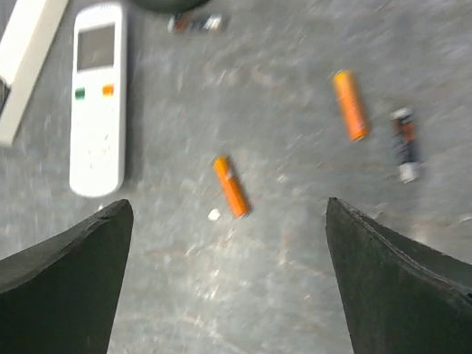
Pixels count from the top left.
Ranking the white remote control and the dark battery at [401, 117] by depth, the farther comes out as the white remote control.
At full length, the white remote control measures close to 14.8 cm.
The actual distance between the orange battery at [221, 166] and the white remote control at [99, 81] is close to 11.6 cm.
